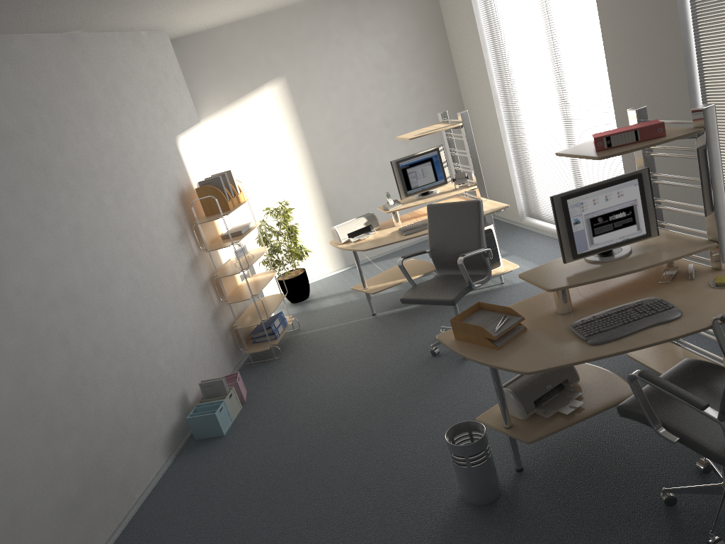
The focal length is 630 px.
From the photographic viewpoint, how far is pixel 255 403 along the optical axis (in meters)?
4.97

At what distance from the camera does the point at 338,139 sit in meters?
7.21

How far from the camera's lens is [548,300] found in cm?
345

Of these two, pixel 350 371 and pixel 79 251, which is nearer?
pixel 79 251

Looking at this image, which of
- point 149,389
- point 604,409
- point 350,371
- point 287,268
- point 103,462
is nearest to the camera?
point 604,409

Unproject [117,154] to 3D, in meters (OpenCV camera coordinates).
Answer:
(-1.82, -0.88, 4.68)

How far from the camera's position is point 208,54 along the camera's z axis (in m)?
6.64

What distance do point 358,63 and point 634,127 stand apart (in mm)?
4490

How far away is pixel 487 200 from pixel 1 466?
4.27 meters

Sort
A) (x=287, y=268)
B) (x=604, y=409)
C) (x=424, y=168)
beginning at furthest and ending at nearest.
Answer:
(x=287, y=268), (x=424, y=168), (x=604, y=409)

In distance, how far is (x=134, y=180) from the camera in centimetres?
481

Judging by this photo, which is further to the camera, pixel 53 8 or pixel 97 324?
pixel 97 324

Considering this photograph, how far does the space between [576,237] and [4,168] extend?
3232 millimetres

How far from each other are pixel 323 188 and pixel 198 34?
210 centimetres

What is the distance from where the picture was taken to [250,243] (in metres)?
7.22

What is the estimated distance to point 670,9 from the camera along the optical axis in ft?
13.2

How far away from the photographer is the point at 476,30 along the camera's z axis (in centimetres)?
656

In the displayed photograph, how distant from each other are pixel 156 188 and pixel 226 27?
8.13 feet

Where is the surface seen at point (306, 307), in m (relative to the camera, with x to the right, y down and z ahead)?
(-0.60, 0.38, 6.72)

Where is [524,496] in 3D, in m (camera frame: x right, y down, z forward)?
(0.81, 1.13, 3.15)

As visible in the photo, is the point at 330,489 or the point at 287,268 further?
the point at 287,268

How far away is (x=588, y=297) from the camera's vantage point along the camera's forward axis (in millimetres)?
3346

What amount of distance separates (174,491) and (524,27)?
4902mm
